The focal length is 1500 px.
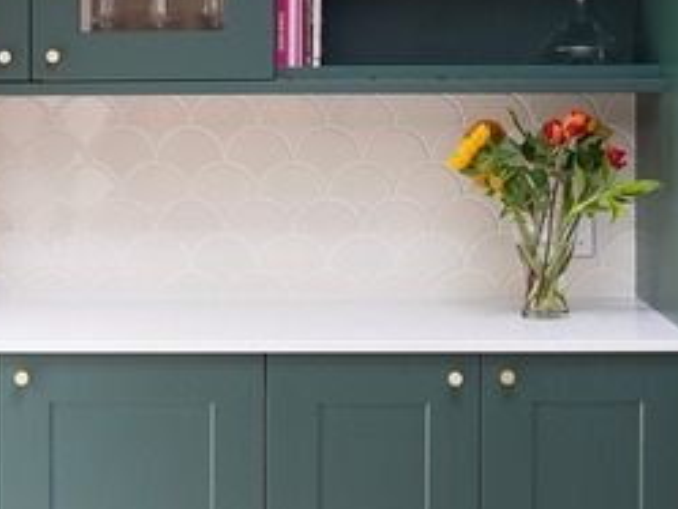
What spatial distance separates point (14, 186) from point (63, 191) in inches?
4.4

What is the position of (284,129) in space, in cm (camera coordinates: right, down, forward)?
(-12, -28, 339)

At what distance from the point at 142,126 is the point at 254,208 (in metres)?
0.31

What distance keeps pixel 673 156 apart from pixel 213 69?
0.94 m

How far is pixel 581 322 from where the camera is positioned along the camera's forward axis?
3.04 m

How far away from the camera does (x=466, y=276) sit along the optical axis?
11.1 feet

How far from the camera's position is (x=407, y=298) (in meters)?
3.40

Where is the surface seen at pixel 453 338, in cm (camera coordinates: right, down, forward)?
(21, 16, 281)

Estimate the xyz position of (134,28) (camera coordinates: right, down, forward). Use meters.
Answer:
(-0.42, -0.46, 3.06)

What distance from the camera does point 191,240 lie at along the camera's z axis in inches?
134

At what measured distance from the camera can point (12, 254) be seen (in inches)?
134

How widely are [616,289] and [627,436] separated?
66cm

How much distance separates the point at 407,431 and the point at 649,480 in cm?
46

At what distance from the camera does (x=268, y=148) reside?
3.39 metres

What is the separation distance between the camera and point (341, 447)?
2.81 m

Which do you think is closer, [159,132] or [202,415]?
[202,415]

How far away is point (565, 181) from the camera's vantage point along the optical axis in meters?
3.10

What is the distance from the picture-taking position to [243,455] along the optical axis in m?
2.81

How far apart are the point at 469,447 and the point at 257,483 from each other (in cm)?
40
